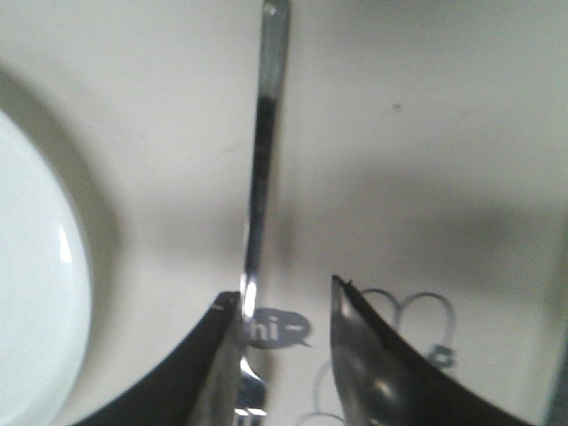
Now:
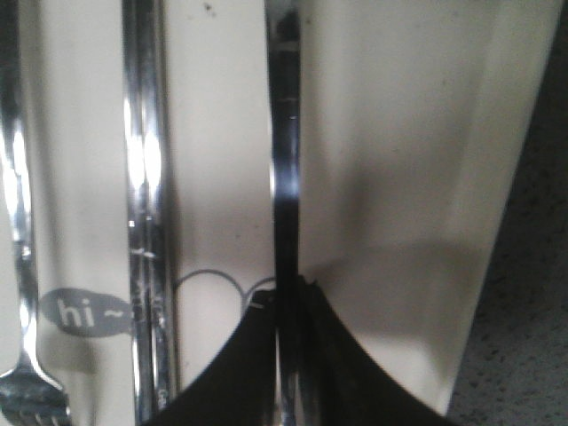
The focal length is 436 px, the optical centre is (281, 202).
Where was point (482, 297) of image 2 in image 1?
out of view
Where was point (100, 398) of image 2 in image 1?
[272, 403]
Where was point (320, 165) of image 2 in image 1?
[460, 210]
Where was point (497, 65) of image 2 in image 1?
out of view
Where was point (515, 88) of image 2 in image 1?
out of view
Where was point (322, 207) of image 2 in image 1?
[460, 239]
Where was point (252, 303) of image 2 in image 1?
on the gripper
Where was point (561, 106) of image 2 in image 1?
out of view
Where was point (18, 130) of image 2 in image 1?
[248, 188]
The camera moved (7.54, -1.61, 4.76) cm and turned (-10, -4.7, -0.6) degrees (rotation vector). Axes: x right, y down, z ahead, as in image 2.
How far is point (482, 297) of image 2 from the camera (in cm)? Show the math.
In image 1: out of view, so can't triangulate
Depth ≈ 12.9 cm
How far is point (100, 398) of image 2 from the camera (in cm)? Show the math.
In image 1: (272, 403)
Lens distortion: small
With the camera's turn undone = (272, 403) rotated by (10, 4.7, 0.6) degrees = (306, 317)
Parallax in x = 306 - 100 = 206 px
Pixels from centre = 306 - 281 = 25 px
Depth = (focal length · move right - pixels from centre · move ahead) / parallax = (436 · 7.54 - 25 · 4.76) / 206 = (3287.44 - 119) / 206 = 3168.44 / 206 = 15.4 cm
